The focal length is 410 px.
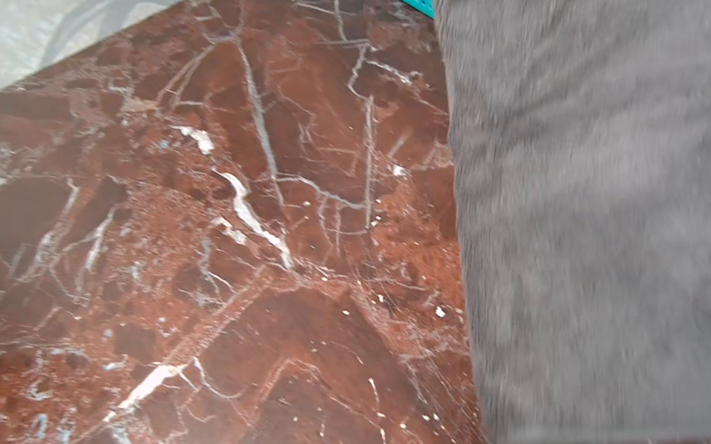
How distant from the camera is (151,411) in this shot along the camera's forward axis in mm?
266

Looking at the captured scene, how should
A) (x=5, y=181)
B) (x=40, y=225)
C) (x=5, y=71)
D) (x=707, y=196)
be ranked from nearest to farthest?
(x=707, y=196), (x=40, y=225), (x=5, y=181), (x=5, y=71)

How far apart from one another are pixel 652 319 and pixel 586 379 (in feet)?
0.178

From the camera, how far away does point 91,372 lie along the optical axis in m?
0.289

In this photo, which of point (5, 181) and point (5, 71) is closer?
point (5, 181)

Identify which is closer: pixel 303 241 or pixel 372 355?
pixel 372 355

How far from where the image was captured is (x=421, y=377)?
24.6cm

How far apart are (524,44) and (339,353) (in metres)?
0.226

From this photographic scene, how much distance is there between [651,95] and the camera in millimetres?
250

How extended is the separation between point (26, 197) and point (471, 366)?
0.400m

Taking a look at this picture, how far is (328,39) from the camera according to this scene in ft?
1.498

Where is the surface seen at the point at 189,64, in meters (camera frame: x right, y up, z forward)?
(-0.168, 0.151, 0.469)

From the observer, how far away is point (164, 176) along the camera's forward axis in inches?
15.02

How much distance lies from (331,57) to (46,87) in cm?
30.0

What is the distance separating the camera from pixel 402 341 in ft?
0.856

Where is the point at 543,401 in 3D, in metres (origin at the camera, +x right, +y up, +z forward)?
(0.111, -0.098, 0.218)

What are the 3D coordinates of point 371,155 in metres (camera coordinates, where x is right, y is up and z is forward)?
(0.016, 0.051, 0.356)

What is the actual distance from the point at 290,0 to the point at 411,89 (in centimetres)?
20.9

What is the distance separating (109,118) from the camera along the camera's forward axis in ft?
1.439

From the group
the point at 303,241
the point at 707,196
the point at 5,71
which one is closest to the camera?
the point at 707,196

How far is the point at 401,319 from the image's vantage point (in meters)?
0.270

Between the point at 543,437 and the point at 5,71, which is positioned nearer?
the point at 543,437

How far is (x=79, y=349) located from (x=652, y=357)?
14.79 inches
